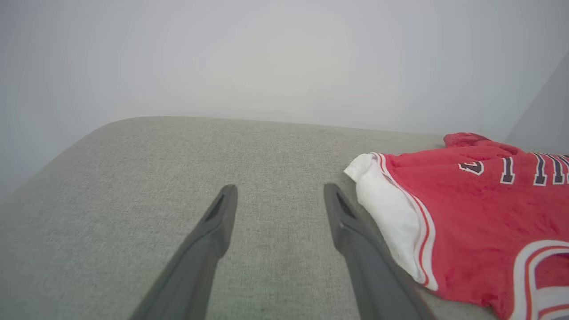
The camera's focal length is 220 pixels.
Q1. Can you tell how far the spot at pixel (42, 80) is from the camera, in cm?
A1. Maybe 48.2 cm.

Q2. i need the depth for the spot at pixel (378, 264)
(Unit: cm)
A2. Looks like 6.4 cm.

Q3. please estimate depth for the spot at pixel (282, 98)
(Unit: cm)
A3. Its depth is about 54.1 cm.

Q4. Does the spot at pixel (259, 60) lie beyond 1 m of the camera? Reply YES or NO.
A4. NO

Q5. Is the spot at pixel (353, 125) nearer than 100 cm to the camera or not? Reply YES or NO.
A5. YES

